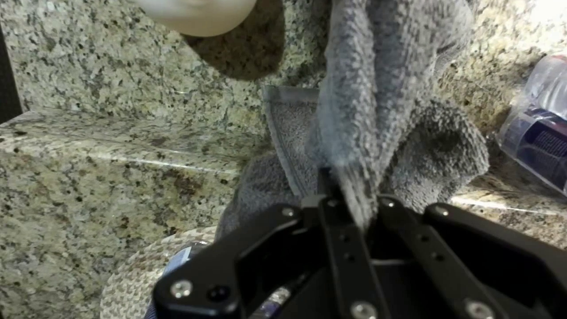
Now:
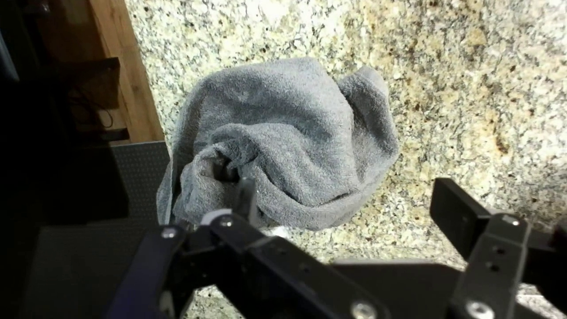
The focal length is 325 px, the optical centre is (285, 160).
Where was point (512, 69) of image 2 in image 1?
out of view
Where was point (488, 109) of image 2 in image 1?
out of view
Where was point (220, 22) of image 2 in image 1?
out of view
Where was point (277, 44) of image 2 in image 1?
out of view
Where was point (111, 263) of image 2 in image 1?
out of view
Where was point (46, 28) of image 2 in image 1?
out of view
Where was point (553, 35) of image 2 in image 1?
out of view
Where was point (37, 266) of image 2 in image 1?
out of view
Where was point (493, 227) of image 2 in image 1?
on the gripper
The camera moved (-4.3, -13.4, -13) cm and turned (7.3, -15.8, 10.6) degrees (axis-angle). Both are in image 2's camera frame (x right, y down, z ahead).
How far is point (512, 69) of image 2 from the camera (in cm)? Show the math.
In image 1: out of view, so can't triangulate
Depth by eye ~ 41.6 cm
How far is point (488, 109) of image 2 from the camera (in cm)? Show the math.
In image 1: out of view, so can't triangulate
Depth by eye ~ 43.9 cm
